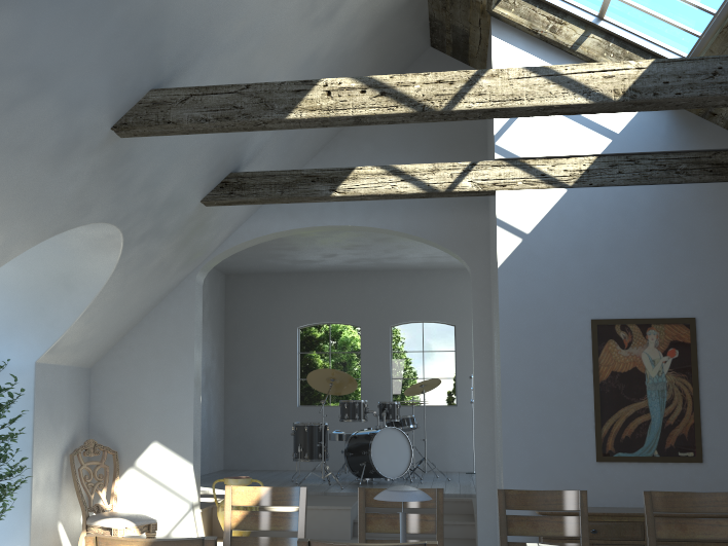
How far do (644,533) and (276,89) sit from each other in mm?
3882

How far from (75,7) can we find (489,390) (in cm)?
513

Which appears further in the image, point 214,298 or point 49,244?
point 214,298

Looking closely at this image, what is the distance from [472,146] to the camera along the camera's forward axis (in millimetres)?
8482

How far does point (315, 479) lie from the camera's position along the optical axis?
11.6m

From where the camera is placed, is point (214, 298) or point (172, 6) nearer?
point (172, 6)

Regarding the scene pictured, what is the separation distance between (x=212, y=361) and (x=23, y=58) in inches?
354

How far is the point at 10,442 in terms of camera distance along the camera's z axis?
7294 mm

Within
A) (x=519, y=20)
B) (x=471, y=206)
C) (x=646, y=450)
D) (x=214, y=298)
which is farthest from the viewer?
(x=214, y=298)

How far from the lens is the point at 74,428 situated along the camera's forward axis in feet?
26.6

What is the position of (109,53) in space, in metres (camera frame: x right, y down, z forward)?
(-1.35, -1.16, 4.80)

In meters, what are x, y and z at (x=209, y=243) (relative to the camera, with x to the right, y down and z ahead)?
(-1.42, -0.27, 8.29)

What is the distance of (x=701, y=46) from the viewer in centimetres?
656

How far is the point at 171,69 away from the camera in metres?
5.40

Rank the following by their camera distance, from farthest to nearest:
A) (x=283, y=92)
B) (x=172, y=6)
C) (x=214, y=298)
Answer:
(x=214, y=298), (x=283, y=92), (x=172, y=6)

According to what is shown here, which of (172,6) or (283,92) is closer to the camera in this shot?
(172,6)

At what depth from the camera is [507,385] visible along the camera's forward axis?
22.6 ft

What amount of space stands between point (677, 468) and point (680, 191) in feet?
6.68

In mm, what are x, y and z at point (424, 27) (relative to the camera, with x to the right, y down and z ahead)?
(521, -2152, 8117)

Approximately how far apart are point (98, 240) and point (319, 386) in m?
4.85

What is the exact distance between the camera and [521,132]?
7158 mm

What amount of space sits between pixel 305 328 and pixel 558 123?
23.8ft

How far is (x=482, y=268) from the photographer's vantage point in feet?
27.3
